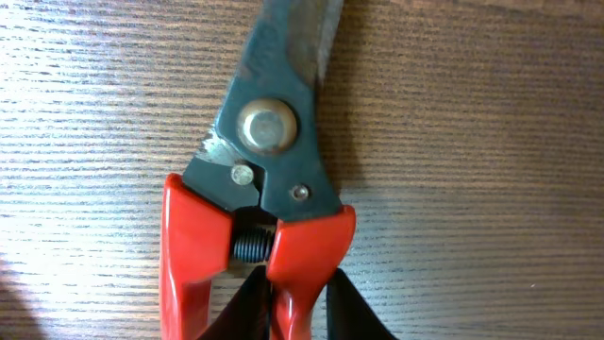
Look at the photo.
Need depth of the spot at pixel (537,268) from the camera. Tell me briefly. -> Its depth is about 10.6cm.
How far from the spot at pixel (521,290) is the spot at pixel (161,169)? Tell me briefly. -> Around 12.9cm, point to point.
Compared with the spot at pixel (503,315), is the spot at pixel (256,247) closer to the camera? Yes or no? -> yes
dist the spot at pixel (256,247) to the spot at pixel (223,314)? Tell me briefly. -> Estimated: 2.2cm.
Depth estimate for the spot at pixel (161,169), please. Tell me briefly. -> Looks like 8.9cm.
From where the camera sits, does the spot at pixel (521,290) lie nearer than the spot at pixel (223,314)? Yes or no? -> no
